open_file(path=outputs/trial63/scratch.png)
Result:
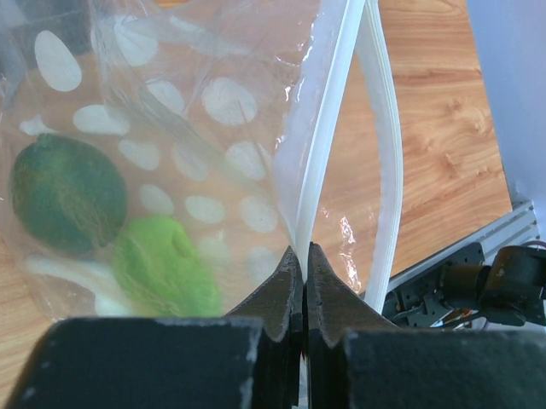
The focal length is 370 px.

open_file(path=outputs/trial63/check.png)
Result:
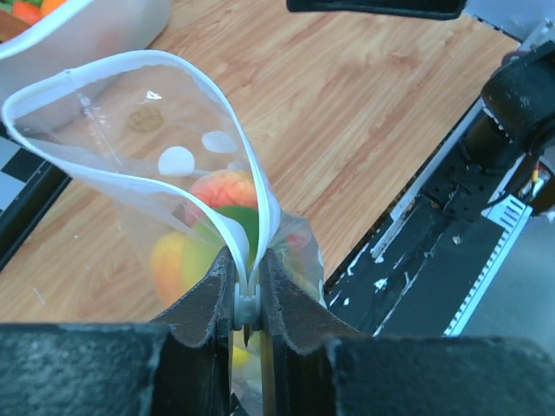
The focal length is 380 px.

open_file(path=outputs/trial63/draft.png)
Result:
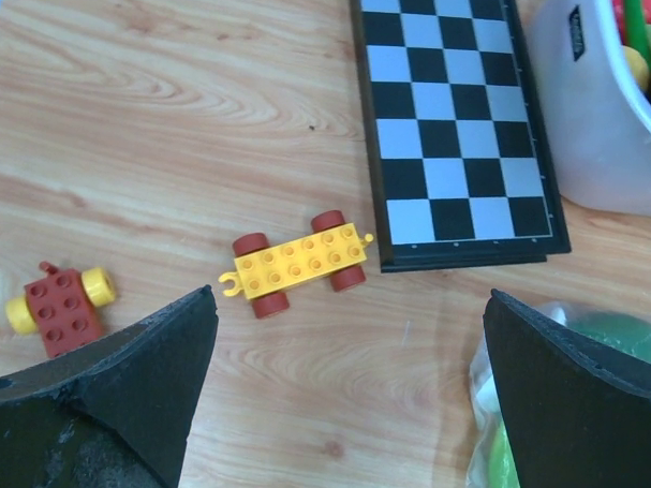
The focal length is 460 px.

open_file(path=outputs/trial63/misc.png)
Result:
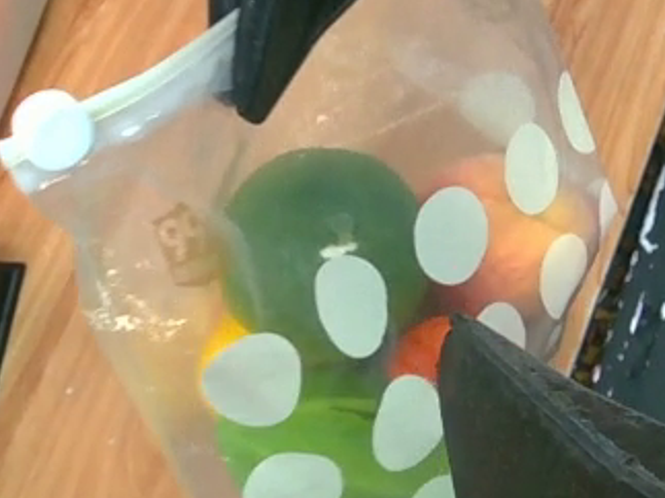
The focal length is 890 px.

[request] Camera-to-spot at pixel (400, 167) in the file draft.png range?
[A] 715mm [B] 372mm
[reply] [B]
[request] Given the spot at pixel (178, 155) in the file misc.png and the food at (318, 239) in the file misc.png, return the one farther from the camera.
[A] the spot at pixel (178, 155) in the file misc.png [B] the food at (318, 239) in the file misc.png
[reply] [B]
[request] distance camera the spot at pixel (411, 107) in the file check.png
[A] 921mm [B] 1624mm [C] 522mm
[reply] [C]
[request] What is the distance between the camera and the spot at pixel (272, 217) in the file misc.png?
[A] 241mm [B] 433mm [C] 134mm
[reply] [A]
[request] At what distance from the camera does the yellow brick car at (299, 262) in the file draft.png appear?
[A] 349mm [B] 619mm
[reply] [A]
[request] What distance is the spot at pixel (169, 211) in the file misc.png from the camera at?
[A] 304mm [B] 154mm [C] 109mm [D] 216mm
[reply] [D]
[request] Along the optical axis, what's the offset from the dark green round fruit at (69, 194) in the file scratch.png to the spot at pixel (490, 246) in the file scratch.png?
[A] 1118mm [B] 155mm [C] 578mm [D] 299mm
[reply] [D]
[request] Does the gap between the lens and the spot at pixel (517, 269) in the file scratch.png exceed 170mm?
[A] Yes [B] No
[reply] [A]
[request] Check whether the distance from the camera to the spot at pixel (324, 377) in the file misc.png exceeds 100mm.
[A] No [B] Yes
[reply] [B]
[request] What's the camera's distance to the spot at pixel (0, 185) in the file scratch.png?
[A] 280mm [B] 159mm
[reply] [A]
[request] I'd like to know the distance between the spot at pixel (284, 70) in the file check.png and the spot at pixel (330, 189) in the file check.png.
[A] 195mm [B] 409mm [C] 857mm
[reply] [A]
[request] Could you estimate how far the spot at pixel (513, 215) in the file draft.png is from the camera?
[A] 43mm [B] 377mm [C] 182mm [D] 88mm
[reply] [B]
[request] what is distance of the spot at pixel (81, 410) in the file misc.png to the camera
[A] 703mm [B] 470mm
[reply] [B]
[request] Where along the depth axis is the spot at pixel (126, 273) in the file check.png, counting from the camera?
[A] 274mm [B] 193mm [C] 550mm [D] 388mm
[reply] [D]
